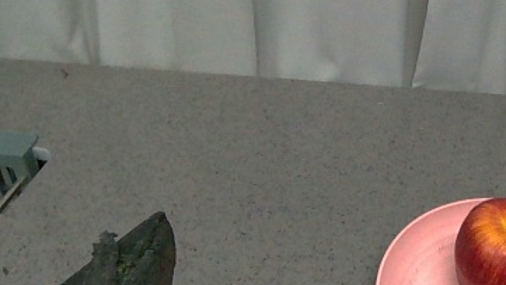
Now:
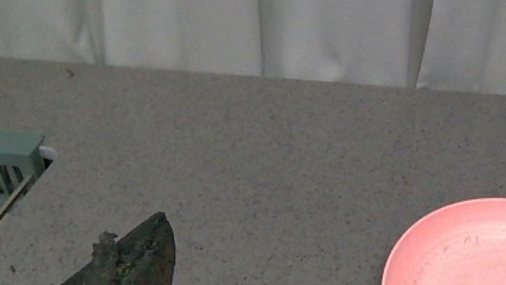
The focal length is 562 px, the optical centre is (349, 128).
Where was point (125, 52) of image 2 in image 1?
[120, 52]
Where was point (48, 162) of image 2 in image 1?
[41, 163]
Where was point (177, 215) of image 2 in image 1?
[171, 216]
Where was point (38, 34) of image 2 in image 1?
[32, 34]
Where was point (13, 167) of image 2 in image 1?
[6, 168]
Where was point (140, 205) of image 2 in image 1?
[135, 206]
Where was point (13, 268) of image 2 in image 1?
[5, 270]
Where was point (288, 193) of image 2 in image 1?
[282, 193]
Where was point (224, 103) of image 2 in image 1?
[219, 103]
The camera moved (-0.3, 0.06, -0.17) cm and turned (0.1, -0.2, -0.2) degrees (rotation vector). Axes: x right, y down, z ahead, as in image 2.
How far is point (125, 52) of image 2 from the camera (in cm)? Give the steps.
Match in image 1: (120, 52)
Lens distortion: small
Without the rotation = (120, 52) rotated by (-0.1, 0.2, 0.2) degrees = (123, 52)
Parallax in x = 123 - 125 = -2 px, too small to triangulate
Estimated depth ~ 71.9 cm
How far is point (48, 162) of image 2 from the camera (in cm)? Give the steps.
Match in image 1: (41, 163)
Lens distortion: small
Without the rotation = (41, 163) rotated by (-0.1, 0.2, 0.2) degrees = (43, 163)
Parallax in x = 43 - 48 = -5 px, too small to triangulate
Estimated depth ~ 57.7 cm
